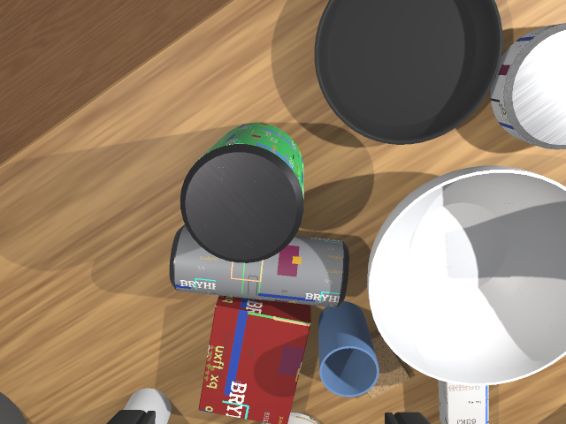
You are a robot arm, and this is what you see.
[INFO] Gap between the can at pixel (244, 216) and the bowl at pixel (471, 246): 58 millimetres
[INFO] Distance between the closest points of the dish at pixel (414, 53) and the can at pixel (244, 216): 38 millimetres
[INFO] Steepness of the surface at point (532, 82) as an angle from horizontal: 0 deg
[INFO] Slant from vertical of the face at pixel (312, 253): 36 deg
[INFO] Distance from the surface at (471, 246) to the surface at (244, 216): 211 millimetres
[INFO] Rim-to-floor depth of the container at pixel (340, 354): 70 millimetres
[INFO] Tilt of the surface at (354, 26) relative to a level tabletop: 0 deg
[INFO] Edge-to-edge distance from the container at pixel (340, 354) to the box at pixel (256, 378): 9 millimetres
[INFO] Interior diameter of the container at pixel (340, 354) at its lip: 40 millimetres
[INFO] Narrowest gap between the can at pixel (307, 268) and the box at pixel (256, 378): 9 millimetres
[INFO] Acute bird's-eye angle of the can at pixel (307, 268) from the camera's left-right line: 5 deg
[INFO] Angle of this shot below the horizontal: 73 deg
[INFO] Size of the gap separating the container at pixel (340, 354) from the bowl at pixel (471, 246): 14 millimetres
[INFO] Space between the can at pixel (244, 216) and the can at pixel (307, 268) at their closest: 9 millimetres
